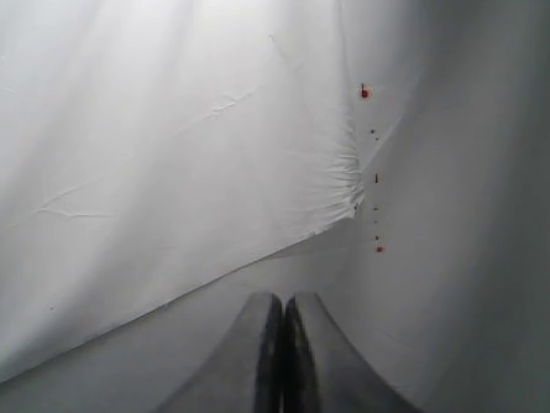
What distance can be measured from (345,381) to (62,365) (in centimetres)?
99.7

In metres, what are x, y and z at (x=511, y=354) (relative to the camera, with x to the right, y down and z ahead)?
(0.392, 0.245, 1.024)

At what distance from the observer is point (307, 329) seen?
0.326 feet

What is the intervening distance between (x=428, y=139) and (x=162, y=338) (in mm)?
528

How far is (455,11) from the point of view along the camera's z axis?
0.919 metres

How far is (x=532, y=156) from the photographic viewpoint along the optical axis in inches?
38.20

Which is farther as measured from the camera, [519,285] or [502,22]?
[519,285]

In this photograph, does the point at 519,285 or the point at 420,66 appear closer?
the point at 420,66

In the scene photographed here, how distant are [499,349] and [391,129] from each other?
412 millimetres

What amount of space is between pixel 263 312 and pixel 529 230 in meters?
0.978

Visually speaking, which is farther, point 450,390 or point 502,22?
point 450,390

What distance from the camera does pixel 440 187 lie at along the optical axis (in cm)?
97.0

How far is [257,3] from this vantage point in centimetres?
89.0

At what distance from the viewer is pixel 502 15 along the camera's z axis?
926mm

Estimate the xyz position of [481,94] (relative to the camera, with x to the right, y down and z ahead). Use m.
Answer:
(0.320, -0.174, 0.947)

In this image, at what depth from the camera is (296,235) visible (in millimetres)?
960

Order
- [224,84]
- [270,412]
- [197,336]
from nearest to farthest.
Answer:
[270,412] → [224,84] → [197,336]

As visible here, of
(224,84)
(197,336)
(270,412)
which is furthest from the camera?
(197,336)

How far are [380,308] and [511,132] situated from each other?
0.347 m

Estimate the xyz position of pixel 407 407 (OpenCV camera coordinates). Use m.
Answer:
(0.016, 0.025, 0.076)

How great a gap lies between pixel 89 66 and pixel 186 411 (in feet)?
2.922

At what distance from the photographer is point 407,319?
1.002 metres

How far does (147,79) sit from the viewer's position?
0.903 meters
